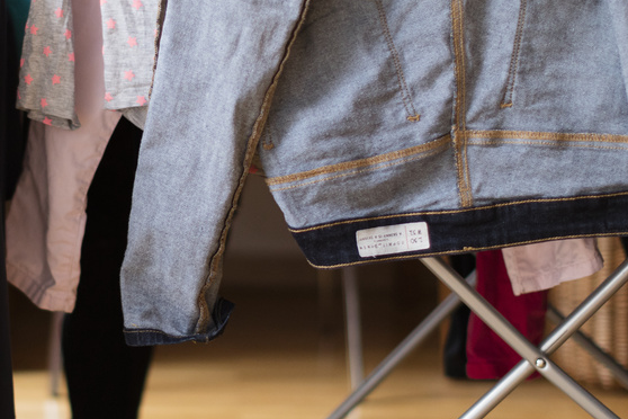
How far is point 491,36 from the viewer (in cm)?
106

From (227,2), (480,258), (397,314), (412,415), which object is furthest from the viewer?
(397,314)

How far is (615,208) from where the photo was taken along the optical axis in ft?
3.64

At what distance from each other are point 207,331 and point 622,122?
1.61 feet

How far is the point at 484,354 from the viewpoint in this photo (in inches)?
62.0

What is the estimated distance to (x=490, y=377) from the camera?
61.3 inches

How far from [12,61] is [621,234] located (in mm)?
748

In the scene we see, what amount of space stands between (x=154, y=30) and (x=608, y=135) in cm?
49

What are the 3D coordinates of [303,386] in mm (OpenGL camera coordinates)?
(-27, -404, -2301)

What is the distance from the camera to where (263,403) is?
7.16 ft

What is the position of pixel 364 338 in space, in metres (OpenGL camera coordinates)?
(0.13, -0.34, -2.66)

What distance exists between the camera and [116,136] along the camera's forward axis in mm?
1337

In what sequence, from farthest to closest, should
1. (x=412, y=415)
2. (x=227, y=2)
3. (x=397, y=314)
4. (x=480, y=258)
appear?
(x=397, y=314) → (x=412, y=415) → (x=480, y=258) → (x=227, y=2)

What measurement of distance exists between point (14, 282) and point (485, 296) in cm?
73

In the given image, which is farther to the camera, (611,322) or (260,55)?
(611,322)

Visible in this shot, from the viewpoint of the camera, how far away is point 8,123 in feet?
4.04

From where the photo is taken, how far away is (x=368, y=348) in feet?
8.50

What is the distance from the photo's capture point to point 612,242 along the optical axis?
85.5 inches

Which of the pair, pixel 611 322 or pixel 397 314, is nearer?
pixel 611 322

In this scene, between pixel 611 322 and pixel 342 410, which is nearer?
pixel 342 410

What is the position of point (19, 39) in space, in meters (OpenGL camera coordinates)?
(-0.37, 0.21, -1.23)

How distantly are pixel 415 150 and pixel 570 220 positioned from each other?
0.18 meters

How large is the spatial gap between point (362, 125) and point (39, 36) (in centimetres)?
39
